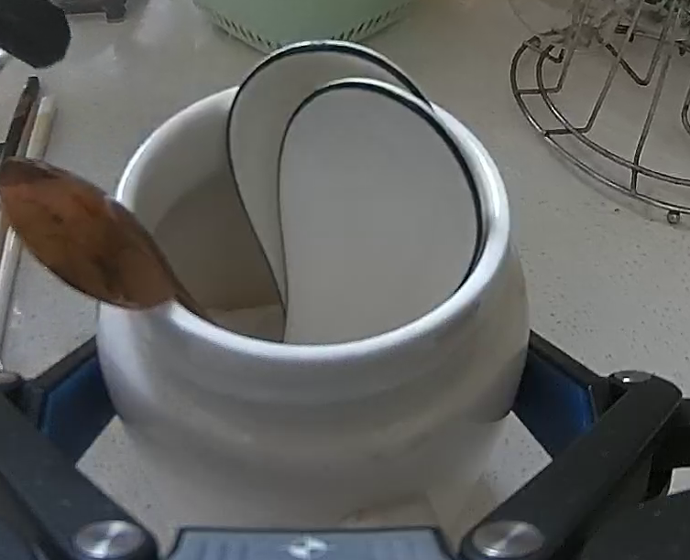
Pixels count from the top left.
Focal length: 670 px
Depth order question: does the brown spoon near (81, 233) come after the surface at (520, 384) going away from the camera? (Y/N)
N.
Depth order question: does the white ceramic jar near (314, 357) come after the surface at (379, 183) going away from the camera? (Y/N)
N.
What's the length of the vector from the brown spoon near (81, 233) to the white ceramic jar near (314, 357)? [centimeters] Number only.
3.7
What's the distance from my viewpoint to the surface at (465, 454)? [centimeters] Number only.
10.5
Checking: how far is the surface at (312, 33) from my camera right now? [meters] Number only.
0.316
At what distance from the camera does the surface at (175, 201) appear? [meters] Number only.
0.118
